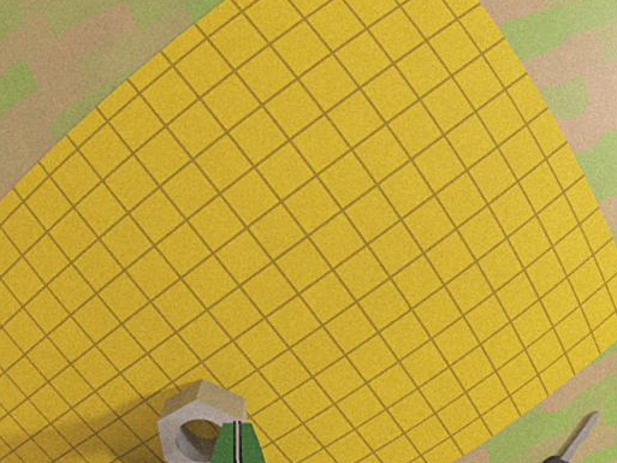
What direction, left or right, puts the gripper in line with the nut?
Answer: The nut lies to the gripper's left.
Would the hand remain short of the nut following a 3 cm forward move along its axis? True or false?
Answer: false
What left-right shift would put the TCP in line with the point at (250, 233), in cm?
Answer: To be in line with the point at (250, 233), the fingertips should slide 0.6 cm to the right.
